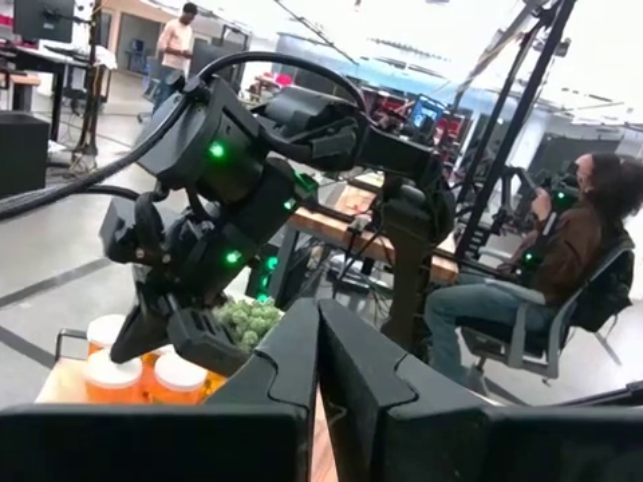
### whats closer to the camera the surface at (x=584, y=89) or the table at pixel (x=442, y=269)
the table at pixel (x=442, y=269)

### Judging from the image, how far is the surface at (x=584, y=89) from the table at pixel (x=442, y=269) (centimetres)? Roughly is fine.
408 cm

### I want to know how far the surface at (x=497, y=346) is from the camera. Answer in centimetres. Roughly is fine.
180 cm

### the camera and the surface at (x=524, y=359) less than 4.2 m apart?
yes

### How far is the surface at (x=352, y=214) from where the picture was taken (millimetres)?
1923 mm

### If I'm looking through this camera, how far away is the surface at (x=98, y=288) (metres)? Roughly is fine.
2.32 m

